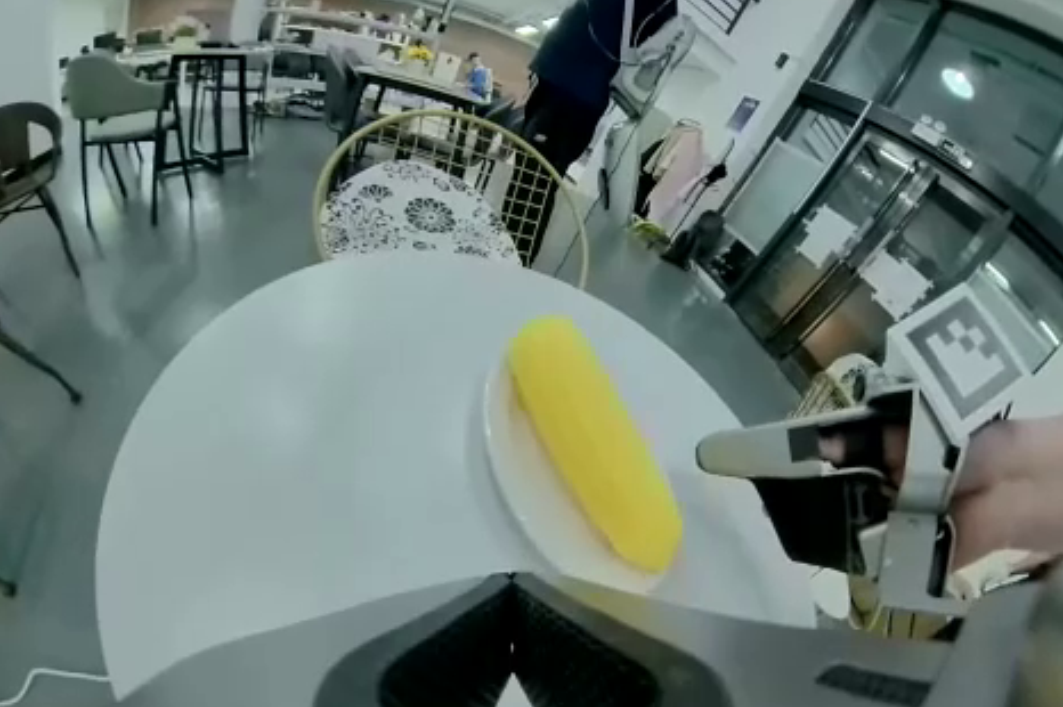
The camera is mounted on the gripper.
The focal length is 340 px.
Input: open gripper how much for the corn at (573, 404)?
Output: approximately 5.1 cm
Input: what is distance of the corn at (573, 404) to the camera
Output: approximately 18.3 cm
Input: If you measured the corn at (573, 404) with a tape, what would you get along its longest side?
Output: approximately 15.6 cm
